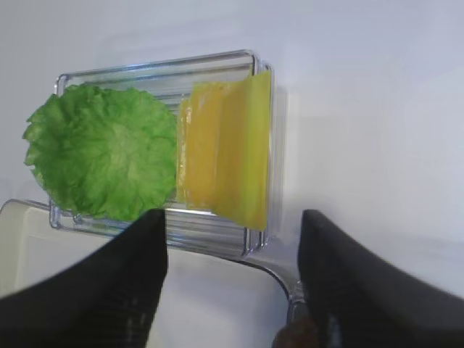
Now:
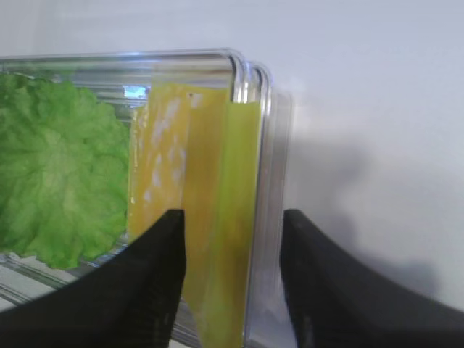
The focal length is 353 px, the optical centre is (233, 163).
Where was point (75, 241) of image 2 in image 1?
[137, 200]
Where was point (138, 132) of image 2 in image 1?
[183, 120]
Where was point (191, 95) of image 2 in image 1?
[221, 88]
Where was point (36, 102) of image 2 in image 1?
[107, 105]
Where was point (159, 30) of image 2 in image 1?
[192, 53]
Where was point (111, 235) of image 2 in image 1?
[163, 193]
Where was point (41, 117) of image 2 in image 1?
[110, 115]
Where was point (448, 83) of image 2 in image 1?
[383, 71]
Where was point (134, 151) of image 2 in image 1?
[181, 131]
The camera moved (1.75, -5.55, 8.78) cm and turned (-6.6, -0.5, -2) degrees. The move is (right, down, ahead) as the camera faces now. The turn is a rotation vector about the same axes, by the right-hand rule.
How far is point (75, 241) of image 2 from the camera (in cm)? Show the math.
In image 1: (137, 200)
Lens distortion: small
With the camera's turn undone = (137, 200) rotated by (6.6, 0.5, 2) degrees = (140, 156)
Shift in y = 156 - 241 = -85 px
Pixels from centre = 156 - 163 = -7 px
Depth = (focal length * move down - pixels from centre * move ahead) / shift = (353 * (-5.55) - (-7) * 8.78) / (-85) = (-1959.15 - (-61.46)) / (-85) = -1897.69 / (-85) = 22.3 cm
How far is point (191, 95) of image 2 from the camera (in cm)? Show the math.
In image 1: (221, 88)
Lens distortion: small
With the camera's turn undone = (221, 88) rotated by (6.6, 0.5, 2) degrees = (227, 44)
Shift in y = 44 - 95 = -51 px
Pixels from centre = 44 - 163 = -119 px
Depth = (focal length * move down - pixels from centre * move ahead) / shift = (353 * (-5.55) - (-119) * 8.78) / (-51) = (-1959.15 - (-1044.82)) / (-51) = -914.33 / (-51) = 17.9 cm
